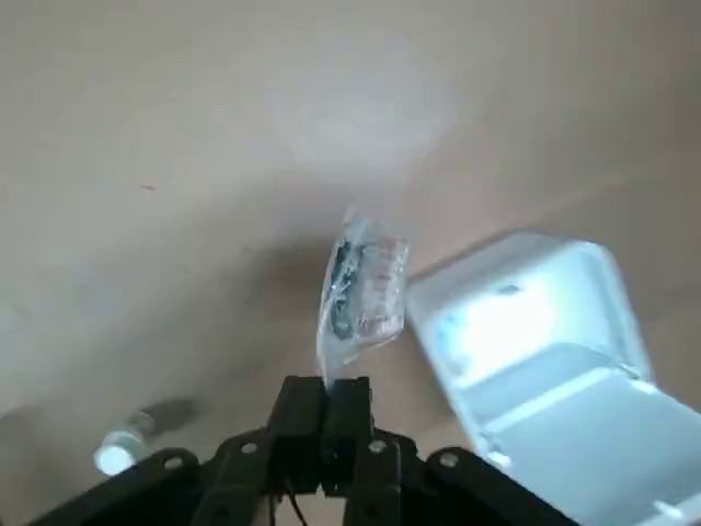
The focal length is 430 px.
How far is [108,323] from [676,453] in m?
0.462

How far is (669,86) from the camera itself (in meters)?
0.405

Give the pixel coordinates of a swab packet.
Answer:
[362,286]

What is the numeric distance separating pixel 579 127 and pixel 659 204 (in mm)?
120

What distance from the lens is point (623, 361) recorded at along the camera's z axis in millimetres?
327

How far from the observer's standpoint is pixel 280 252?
404 millimetres

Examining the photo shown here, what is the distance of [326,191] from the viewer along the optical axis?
0.396 meters

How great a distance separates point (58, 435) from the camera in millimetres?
419

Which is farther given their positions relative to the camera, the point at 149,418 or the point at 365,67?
the point at 149,418

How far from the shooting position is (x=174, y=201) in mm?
385

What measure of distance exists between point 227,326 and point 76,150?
0.672 feet

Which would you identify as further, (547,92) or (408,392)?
(408,392)

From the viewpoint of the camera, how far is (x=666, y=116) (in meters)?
0.411

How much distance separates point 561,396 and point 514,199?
185mm

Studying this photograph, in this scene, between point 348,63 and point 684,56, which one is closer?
point 348,63

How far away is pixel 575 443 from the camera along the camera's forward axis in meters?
0.306

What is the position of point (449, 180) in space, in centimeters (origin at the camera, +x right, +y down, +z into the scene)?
(9.1, -8.3, 40.4)

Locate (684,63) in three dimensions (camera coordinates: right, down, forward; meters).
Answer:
(0.315, -0.195, 0.402)
